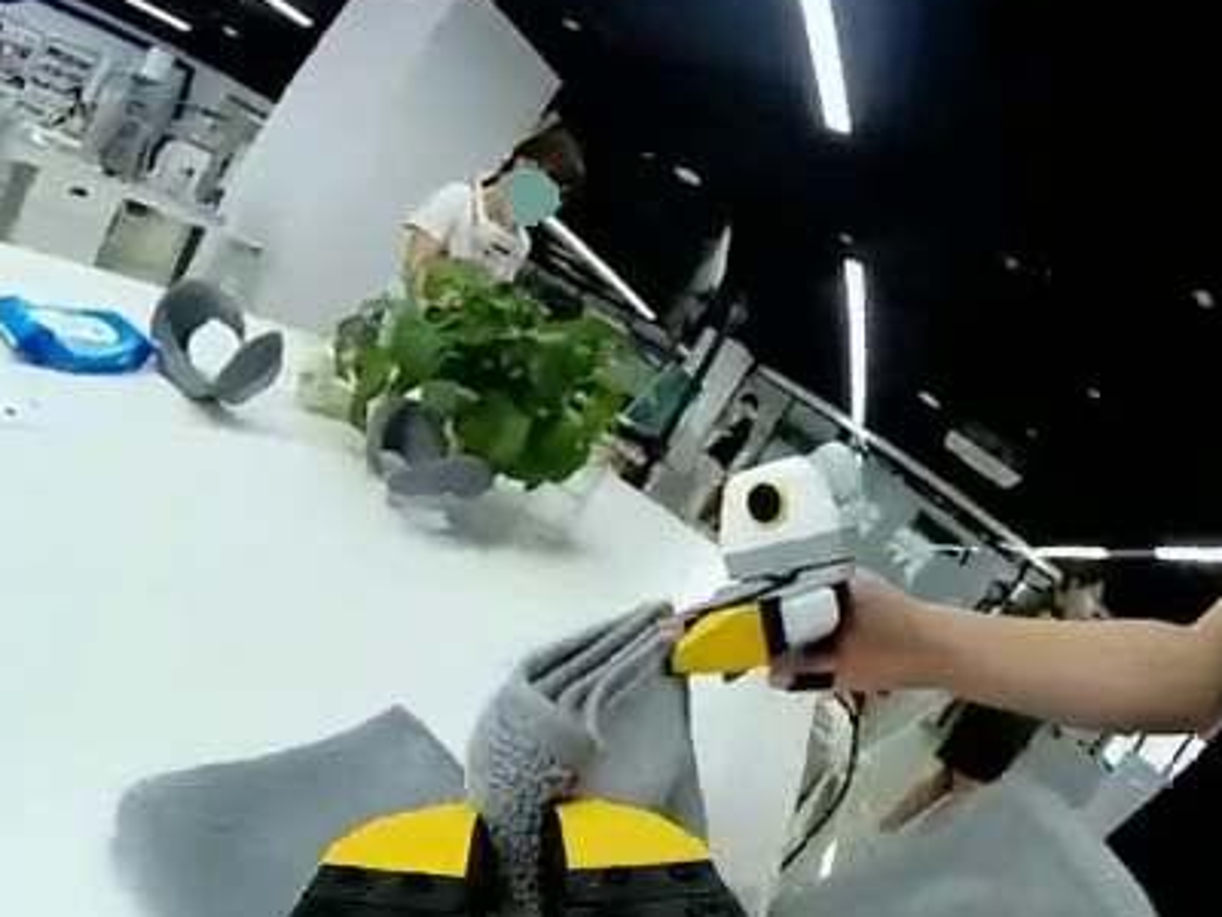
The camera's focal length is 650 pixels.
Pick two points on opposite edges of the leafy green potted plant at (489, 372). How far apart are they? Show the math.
Actual size ≈ 37.9 cm
Edges: (346, 321), (616, 418)
Size in the image = sqrt((616 - 346)^2 + (418 - 321)^2) = 287 px
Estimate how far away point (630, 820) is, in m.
0.10
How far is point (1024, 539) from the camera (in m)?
4.59
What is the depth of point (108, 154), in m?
2.32
